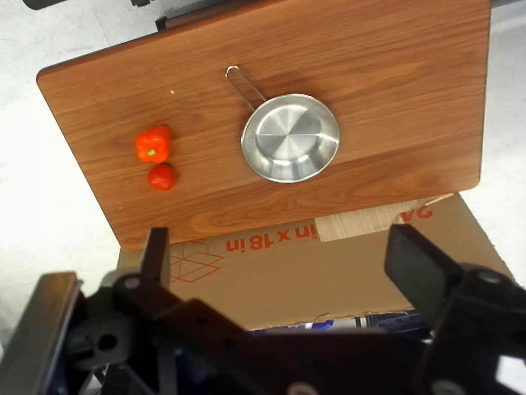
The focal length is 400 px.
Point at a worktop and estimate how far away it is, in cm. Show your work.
Position in the image: (378, 82)
Endpoints: (69, 147), (486, 72)
Apparent span = √((486 - 69)² + (147 - 72)²) = 424 px
True span ≈ 59.5 cm
Depth = focal length × true span / apparent span = 400 × 59.5 / 424 = 56.1 cm
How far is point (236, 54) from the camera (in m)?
0.535
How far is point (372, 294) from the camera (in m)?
0.567
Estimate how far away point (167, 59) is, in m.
0.547
